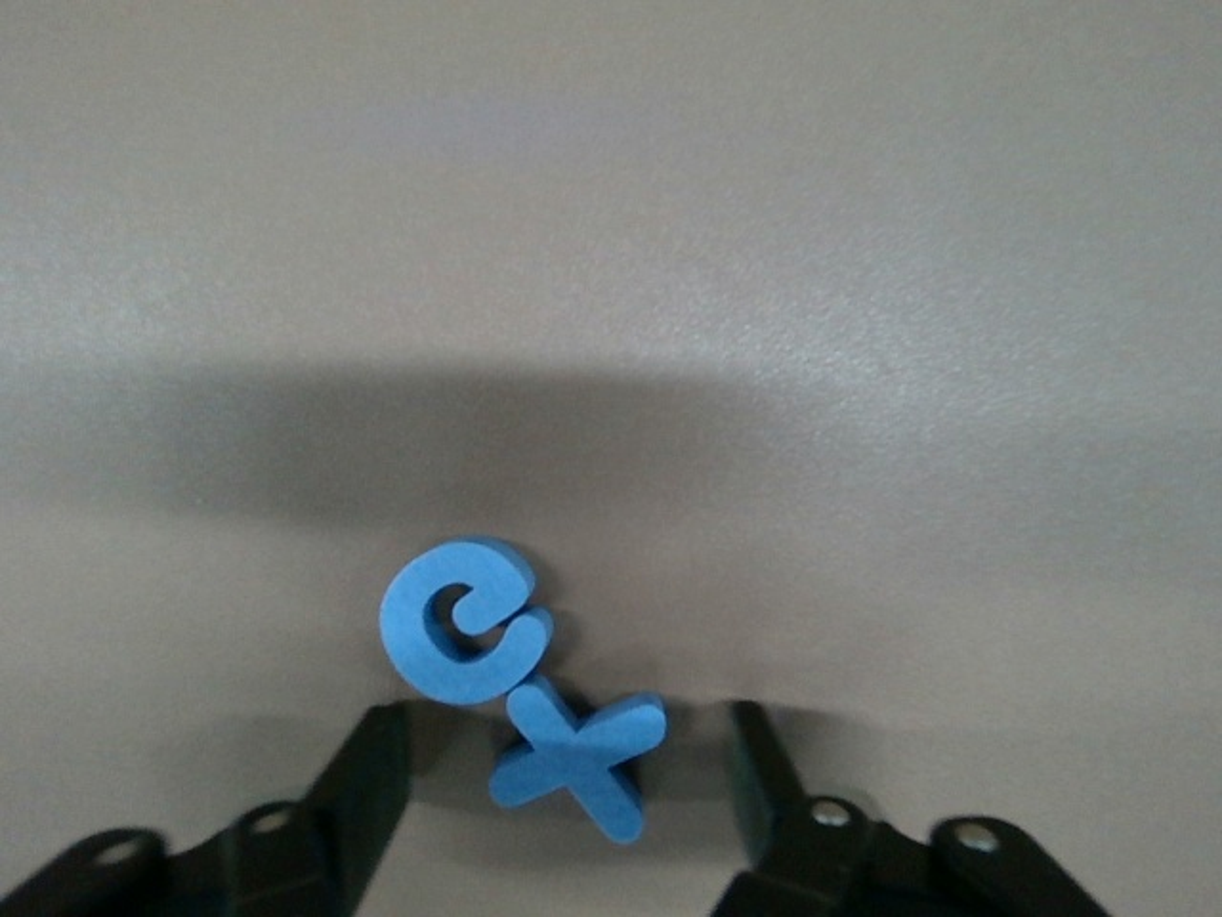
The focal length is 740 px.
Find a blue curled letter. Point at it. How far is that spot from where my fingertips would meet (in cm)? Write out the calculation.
Where the fingertips would meet: at (566, 730), depth ~ 16.4 cm
Blue curled letter: at (447, 673), depth ~ 14.3 cm
Ahead = object depth - fingertip depth = 14.3 - 16.4 = -2.1 cm
Right of the fingertips ~ -2.2 cm
Down from the fingertips ~ -1.9 cm
Straight-line distance = sqrt(ahead**2 + right**2 + down**2) = sqrt((-2.1)**2 + (-2.2)**2 + (-1.9)**2) = 3.6 cm
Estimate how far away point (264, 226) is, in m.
0.14
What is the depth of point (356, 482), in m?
0.15
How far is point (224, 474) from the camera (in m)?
0.15
